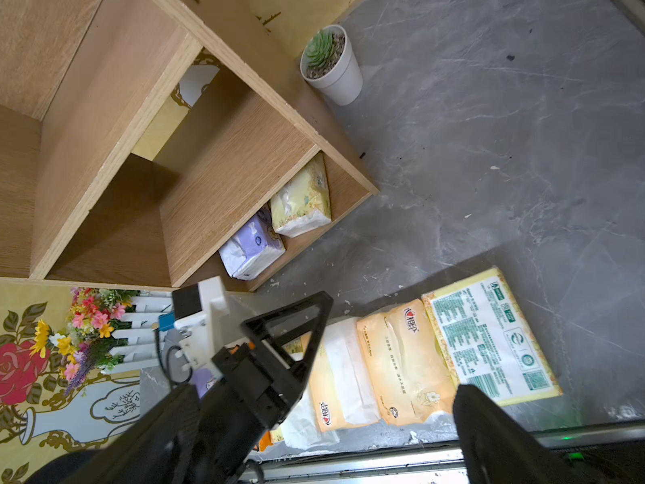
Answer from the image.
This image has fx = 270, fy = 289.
1. In the direction the gripper is pointing, how far off is the yellow tissue pack seen at (x=492, y=351)? Answer in cm.
14.6
2. Check the distance from my fingertips to the lavender tissue box seen at (x=252, y=247). Answer in cm.
39.2
3. How far should the hand move laterally to line up with the yellow tissue pack seen at (x=492, y=351)? Answer in cm. Positive means right.
17.6
